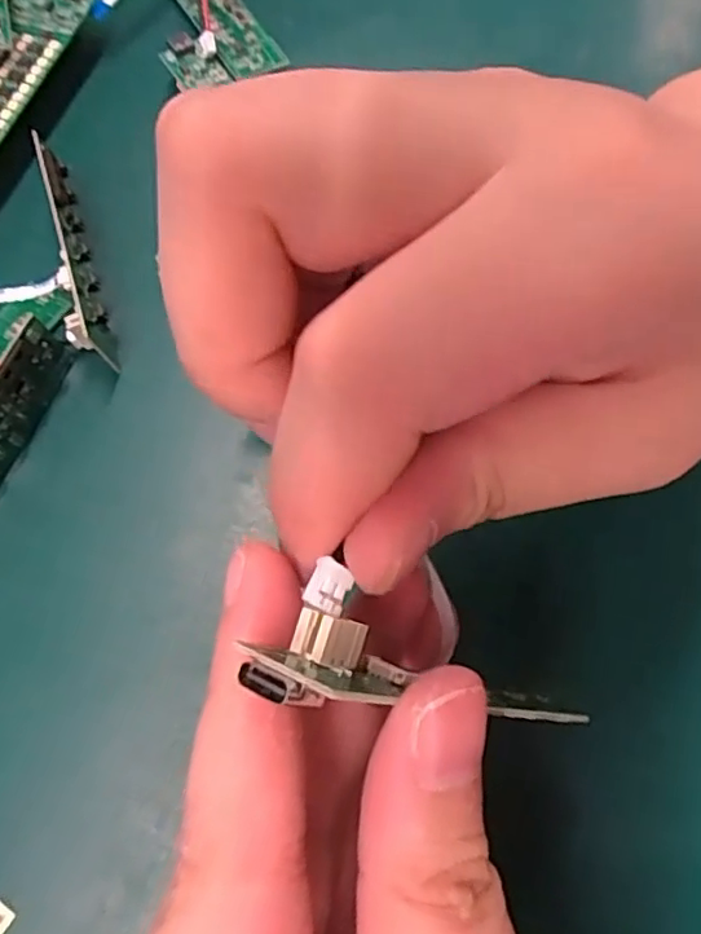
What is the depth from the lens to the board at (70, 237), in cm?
22.9
